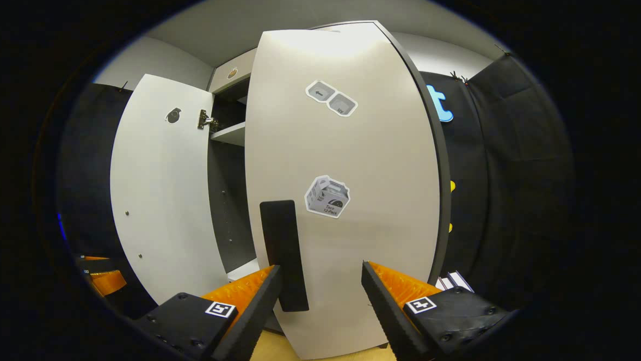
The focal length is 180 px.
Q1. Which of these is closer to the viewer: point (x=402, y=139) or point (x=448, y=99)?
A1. point (x=402, y=139)

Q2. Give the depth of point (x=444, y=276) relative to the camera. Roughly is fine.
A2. approximately 39 cm

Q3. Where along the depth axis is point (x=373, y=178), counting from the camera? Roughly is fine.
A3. approximately 22 cm

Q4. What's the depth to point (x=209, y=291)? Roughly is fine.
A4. approximately 28 cm

